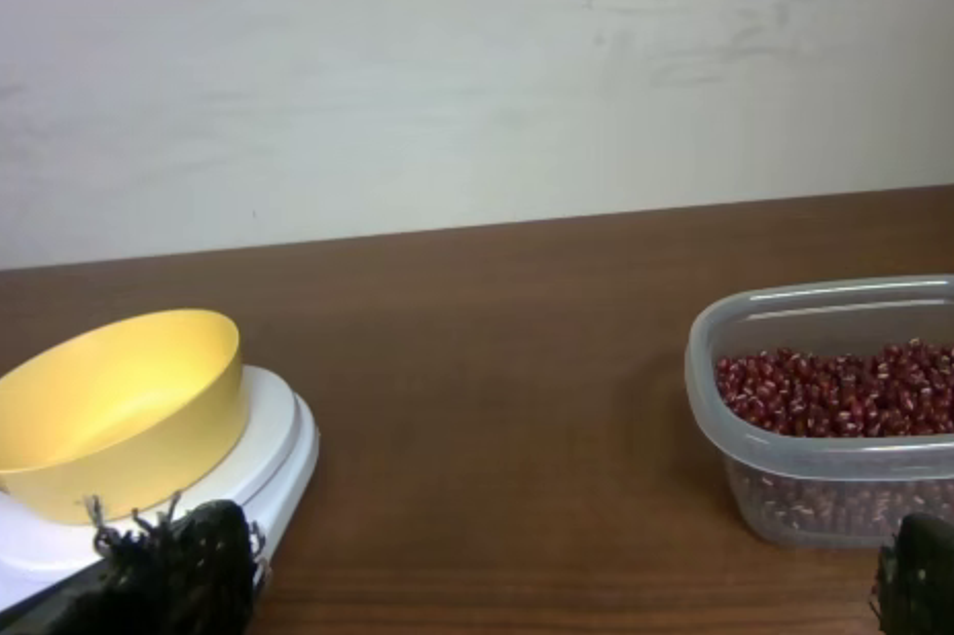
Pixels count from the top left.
Q1. distance camera the white scale at (27, 551)
A1. 28.8 cm

Q2. What's the distance between the gripper's fingertips and the pale yellow bowl at (114, 418)?
A2. 35.8 cm

Q3. To line the hand up with the white scale at (27, 551), how far left or right, and how far up or down?
A3. 24.0 cm left / 14.9 cm down

